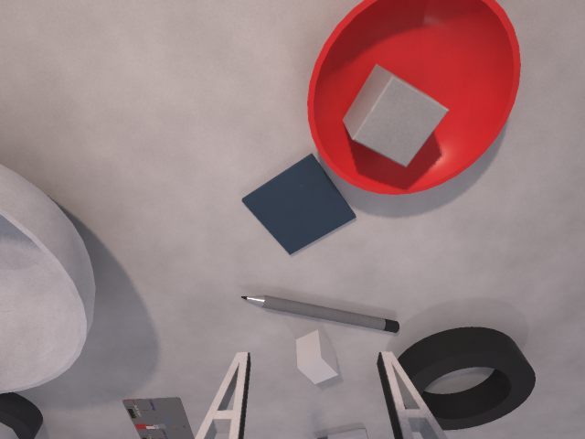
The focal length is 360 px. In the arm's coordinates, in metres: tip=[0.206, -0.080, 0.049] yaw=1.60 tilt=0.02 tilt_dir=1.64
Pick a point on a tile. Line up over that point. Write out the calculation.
Tile: at (299, 205)
Going straight down, the gripper lands at: (300, 208)
Gap right in the picture ~ -0.001 m
Gap up in the picture ~ 0.002 m
Picture right, in the arm's axes = (cos(yaw), sin(yaw)) = (cos(1.60), sin(1.60)) = (-0.029, 1.000)
Picture up, in the arm's axes = (-sin(yaw), cos(yaw)) = (-1.000, -0.029)
Move = gap right * picture right + gap up * picture up = -0.001 * (-0.029, 1.000) + 0.002 * (-1.000, -0.029) = (-0.002, -0.001) m
Goal = tip + move = (0.206, -0.080) + (-0.002, -0.001) = (0.204, -0.081) m
Length of the move = sqrt((-0.002)**2 + (-0.001)**2) = 0.002 m
Lined up to begin with (within 0.02 m)? 0.002 < 0.02, so yes
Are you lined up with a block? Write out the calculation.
Block: at (316, 357)
Going straight down, the gripper lands at: (300, 208)
Gap right in the picture ~ 0.013 m
Gap up in the picture ~ -0.117 m
Picture right, in the arm's axes = (cos(yaw), sin(yaw)) = (cos(1.60), sin(1.60)) = (-0.029, 1.000)
Picture up, in the arm's axes = (-sin(yaw), cos(yaw)) = (-1.000, -0.029)
Move = gap right * picture right + gap up * picture up = 0.013 * (-0.029, 1.000) + (-0.117) * (-1.000, -0.029) = (0.117, 0.016) m
Goal = tip + move = (0.206, -0.080) + (0.117, 0.016) = (0.323, -0.064) m
Length of the move = sqrt(0.117**2 + 0.016**2) = 0.118 m
Lined up (within 0.02 m)? 0.118 >= 0.02, so no
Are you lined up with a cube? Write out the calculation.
Cube: at (392, 116)
Going straight down, the gripper lands at: (300, 208)
Gap right in the picture ~ 0.038 m
Gap up in the picture ~ 0.067 m
Picture right, in the arm's axes = (cos(yaw), sin(yaw)) = (cos(1.60), sin(1.60)) = (-0.029, 1.000)
Picture up, in the arm's axes = (-sin(yaw), cos(yaw)) = (-1.000, -0.029)
Move = gap right * picture right + gap up * picture up = 0.038 * (-0.029, 1.000) + 0.067 * (-1.000, -0.029) = (-0.068, 0.036) m
Goal = tip + move = (0.206, -0.080) + (-0.068, 0.036) = (0.138, -0.044) m
Length of the move = sqrt((-0.068)**2 + 0.036**2) = 0.077 m
Lined up (within 0.02 m)? 0.077 >= 0.02, so no
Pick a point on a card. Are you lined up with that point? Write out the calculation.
Card: at (159, 418)
Going straight down, the gripper lands at: (300, 208)
Gap right in the picture ~ -0.134 m
Gap up in the picture ~ -0.238 m
Picture right, in the arm's axes = (cos(yaw), sin(yaw)) = (cos(1.60), sin(1.60)) = (-0.029, 1.000)
Picture up, in the arm's axes = (-sin(yaw), cos(yaw)) = (-1.000, -0.029)
Move = gap right * picture right + gap up * picture up = -0.134 * (-0.029, 1.000) + (-0.238) * (-1.000, -0.029) = (0.242, -0.127) m
Goal = tip + move = (0.206, -0.080) + (0.242, -0.127) = (0.448, -0.207) m
Length of the move = sqrt(0.242**2 + (-0.127)**2) = 0.273 m
Lined up (within 0.02 m)? 0.273 >= 0.02, so no
